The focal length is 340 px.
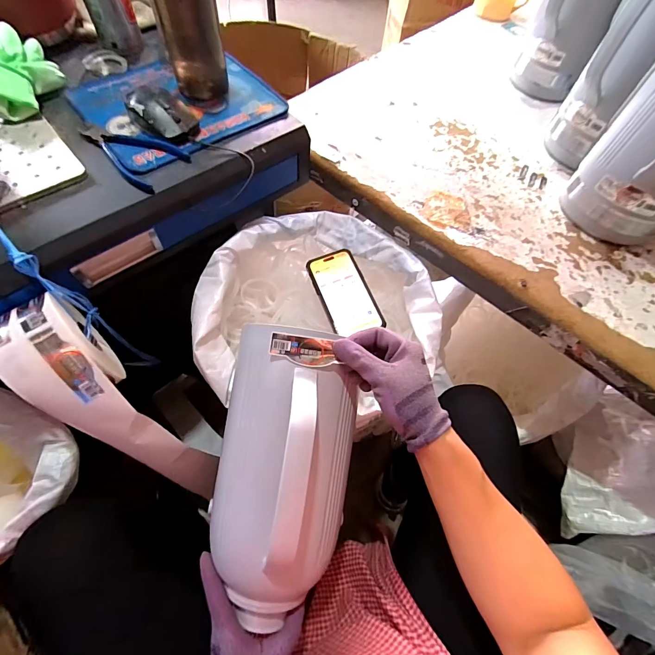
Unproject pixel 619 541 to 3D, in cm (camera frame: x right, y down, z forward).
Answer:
(51.2, 37.6, 60.1)

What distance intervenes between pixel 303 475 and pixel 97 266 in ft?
1.194

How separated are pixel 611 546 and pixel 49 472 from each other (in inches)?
36.71

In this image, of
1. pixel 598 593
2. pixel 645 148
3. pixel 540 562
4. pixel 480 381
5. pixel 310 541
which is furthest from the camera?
pixel 480 381

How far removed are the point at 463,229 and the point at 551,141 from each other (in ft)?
1.027

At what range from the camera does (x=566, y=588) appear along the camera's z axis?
1.005ft

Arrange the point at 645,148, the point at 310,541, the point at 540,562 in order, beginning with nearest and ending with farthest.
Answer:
the point at 540,562 → the point at 310,541 → the point at 645,148

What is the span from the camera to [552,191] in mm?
599

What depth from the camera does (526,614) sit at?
302 millimetres

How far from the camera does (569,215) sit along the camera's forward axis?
0.563 m

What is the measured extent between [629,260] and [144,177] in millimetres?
711

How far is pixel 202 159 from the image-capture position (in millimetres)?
457

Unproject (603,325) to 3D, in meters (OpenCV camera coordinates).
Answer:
(0.378, -0.003, 0.469)

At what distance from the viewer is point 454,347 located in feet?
2.778

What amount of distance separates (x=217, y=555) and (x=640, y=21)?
0.862m

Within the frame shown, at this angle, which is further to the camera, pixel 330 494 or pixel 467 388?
pixel 467 388

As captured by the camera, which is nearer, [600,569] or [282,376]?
[282,376]

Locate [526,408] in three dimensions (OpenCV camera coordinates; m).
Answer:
(0.472, 0.192, 0.811)

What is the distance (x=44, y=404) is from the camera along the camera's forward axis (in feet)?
1.140

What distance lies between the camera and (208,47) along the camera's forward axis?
45.9 cm

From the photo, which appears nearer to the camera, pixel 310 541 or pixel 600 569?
pixel 310 541

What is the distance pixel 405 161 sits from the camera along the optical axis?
1.991 feet

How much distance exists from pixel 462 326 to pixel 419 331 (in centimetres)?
35.0
